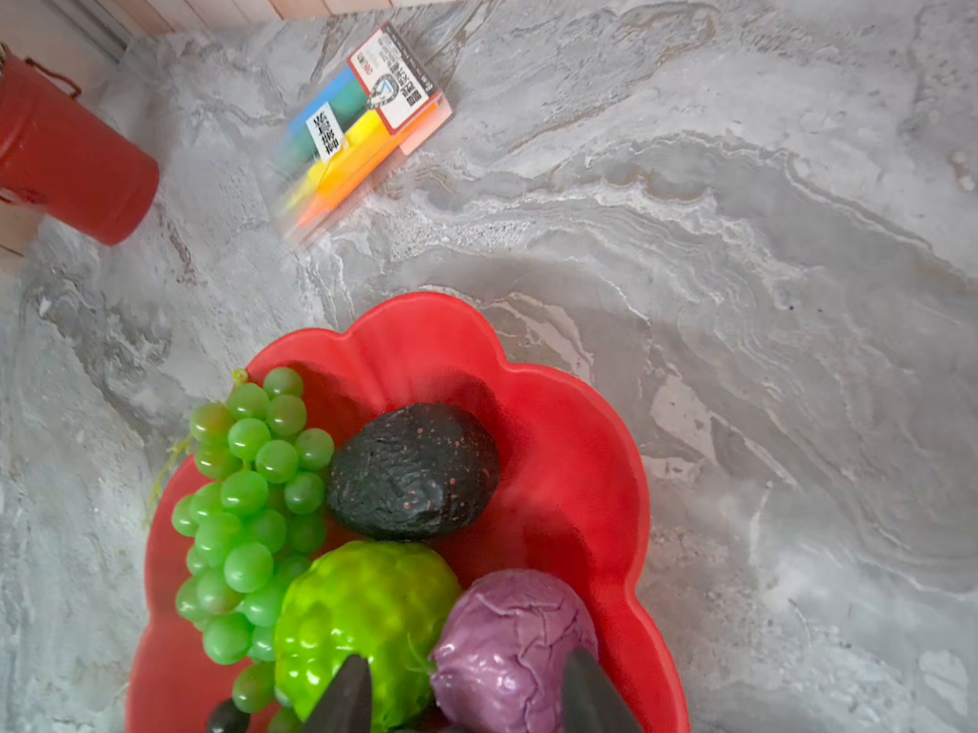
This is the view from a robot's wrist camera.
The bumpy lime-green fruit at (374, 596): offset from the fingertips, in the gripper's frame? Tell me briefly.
Go 0.035 meters left, 0.045 meters down and 0.063 meters forward.

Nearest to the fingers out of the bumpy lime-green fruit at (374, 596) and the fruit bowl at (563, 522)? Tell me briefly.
Should be the bumpy lime-green fruit.

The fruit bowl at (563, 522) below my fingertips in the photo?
No.

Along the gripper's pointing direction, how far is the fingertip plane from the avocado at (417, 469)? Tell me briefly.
About 0.093 meters along the axis.

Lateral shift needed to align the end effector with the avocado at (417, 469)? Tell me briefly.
0.022 meters left, roughly.

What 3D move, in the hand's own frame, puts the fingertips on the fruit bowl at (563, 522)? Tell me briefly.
It's 0.038 meters right, 0.041 meters down and 0.096 meters forward.

